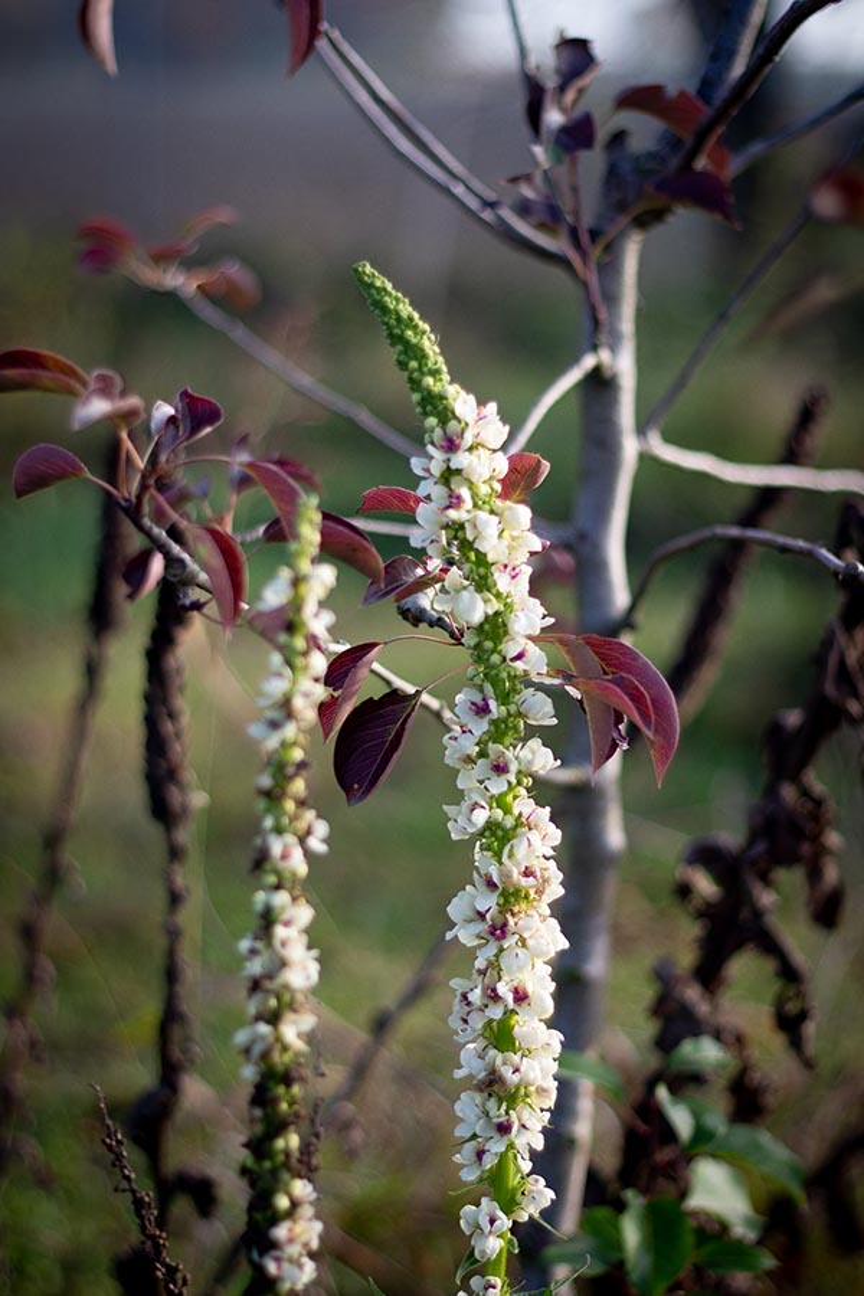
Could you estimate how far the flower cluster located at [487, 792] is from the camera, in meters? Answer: 0.638 m
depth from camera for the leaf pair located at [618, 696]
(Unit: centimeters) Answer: 65.2 cm
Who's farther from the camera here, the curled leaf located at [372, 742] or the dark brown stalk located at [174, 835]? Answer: the dark brown stalk
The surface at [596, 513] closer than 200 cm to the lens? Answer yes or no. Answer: yes
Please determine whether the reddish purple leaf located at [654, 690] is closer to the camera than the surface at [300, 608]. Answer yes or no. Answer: no
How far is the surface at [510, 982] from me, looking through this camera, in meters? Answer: 0.626 m
